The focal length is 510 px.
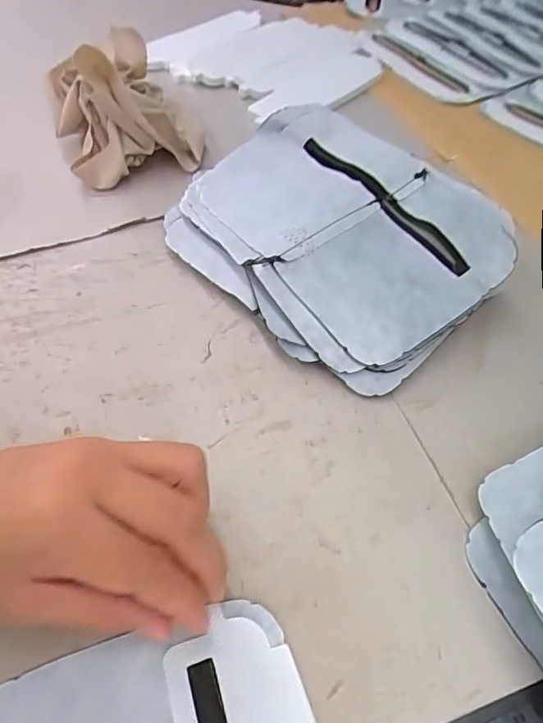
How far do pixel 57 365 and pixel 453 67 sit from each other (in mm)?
520

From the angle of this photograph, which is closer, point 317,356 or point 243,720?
point 243,720

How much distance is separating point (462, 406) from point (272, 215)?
17.1 cm

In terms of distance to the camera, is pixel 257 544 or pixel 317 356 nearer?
pixel 257 544

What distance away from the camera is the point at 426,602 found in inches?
9.11

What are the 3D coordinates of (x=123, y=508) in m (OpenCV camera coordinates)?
(-0.055, 0.055, 0.189)

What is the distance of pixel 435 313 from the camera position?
0.993 feet

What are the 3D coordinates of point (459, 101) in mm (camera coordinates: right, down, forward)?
(190, -263, 511)

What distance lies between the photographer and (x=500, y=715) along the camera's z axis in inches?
8.05

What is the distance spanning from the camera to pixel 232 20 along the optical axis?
580mm

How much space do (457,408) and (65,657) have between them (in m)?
0.23

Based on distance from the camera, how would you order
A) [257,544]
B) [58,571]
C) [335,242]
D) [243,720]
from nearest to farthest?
[58,571] < [243,720] < [257,544] < [335,242]

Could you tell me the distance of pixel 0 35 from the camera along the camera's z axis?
2.028 ft

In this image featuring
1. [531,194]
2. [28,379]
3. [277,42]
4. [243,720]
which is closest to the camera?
[243,720]

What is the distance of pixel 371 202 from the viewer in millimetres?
338

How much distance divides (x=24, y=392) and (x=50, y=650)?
0.14 m

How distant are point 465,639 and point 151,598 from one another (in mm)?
139

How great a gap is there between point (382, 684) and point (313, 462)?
10.2 cm

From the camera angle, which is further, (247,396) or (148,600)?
(247,396)

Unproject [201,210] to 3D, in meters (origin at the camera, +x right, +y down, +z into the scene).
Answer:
(-0.049, -0.106, 0.355)

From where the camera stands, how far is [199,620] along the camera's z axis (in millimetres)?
199

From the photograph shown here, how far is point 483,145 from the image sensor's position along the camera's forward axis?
19.57 inches

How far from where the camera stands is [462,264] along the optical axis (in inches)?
12.41
